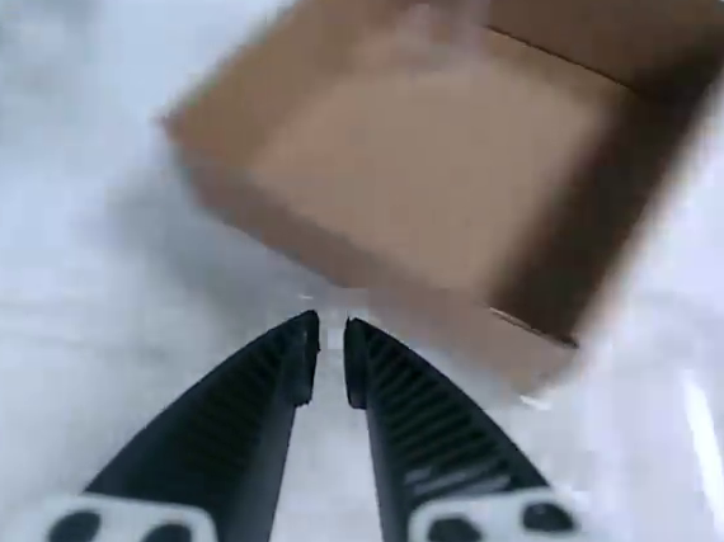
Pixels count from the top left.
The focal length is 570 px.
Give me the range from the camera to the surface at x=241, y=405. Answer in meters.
Approximately 0.106 meters.
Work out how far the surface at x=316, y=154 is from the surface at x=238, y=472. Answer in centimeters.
The distance is about 20.0 centimeters.
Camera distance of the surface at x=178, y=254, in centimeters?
It's 23.7 centimeters away.
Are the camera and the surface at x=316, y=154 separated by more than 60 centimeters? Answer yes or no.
No
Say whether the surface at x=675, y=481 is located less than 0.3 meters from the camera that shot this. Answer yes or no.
Yes
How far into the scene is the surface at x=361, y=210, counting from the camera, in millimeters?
The camera is 254 millimeters from the surface at x=361, y=210.
